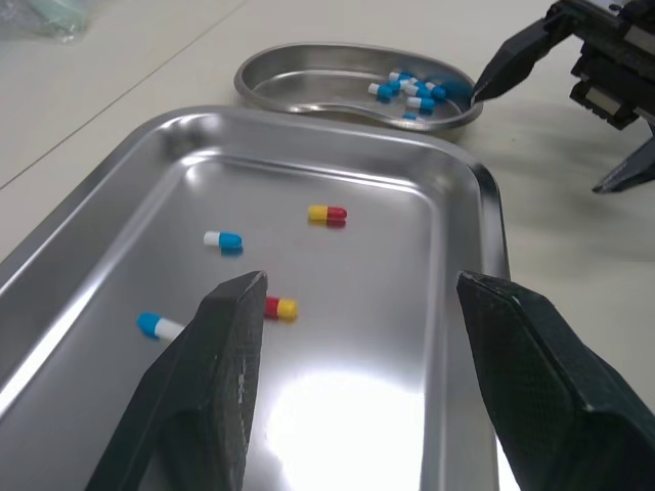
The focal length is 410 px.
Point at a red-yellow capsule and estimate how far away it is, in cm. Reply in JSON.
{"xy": [319, 212], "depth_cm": 22.7}
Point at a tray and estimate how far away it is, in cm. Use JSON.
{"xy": [369, 391], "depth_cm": 16.5}
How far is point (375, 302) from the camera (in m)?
0.195
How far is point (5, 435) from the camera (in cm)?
14.9
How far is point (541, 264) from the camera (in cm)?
21.2
